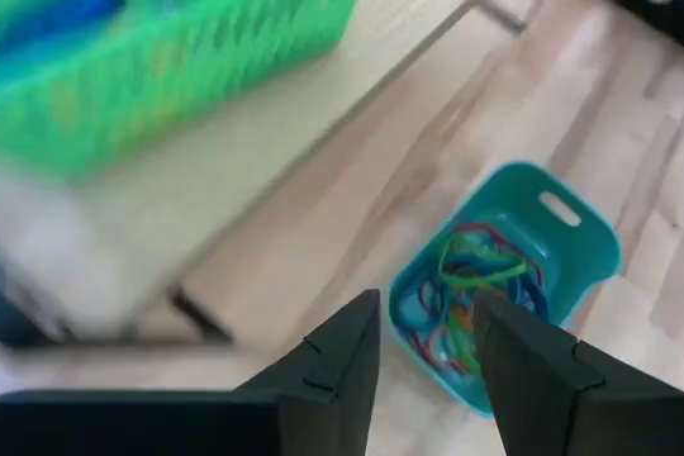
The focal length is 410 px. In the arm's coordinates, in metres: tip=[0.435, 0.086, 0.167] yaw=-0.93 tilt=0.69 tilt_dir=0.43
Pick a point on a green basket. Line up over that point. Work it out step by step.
Green basket: at (72, 114)
Where the gripper would land: (362, 344)
Offset right in the image ≈ -0.097 m
Offset up in the image ≈ 0.047 m
Image right, in the arm's axes = (cos(yaw), sin(yaw)) = (cos(-0.93), sin(-0.93)) = (0.598, -0.802)
Image up, in the arm's axes = (-sin(yaw), cos(yaw)) = (0.802, 0.598)
Move = offset right × image right + offset up × image up = -0.097 × (0.598, -0.802) + 0.047 × (0.802, 0.598) = (-0.020, 0.106) m
Target = tip + move = (0.435, 0.086) + (-0.020, 0.106) = (0.415, 0.192) m
Length of the move = √((-0.020)² + 0.106²) = 0.108 m
Lined up already (within 0.02 m)? 0.108 ≥ 0.02, so no
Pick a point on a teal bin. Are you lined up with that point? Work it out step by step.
Teal bin: at (573, 251)
Where the gripper would land: (362, 344)
Offset right in the image ≈ 0.151 m
Offset up in the image ≈ 0.066 m
Image right, in the arm's axes = (cos(yaw), sin(yaw)) = (cos(-0.93), sin(-0.93)) = (0.598, -0.802)
Image up, in the arm's axes = (-sin(yaw), cos(yaw)) = (0.802, 0.598)
Move = offset right × image right + offset up × image up = 0.151 × (0.598, -0.802) + 0.066 × (0.802, 0.598) = (0.143, -0.082) m
Target = tip + move = (0.435, 0.086) + (0.143, -0.082) = (0.578, 0.004) m
Length of the move = √(0.143² + (-0.082)²) = 0.165 m
Lined up (within 0.02 m)? 0.165 ≥ 0.02, so no
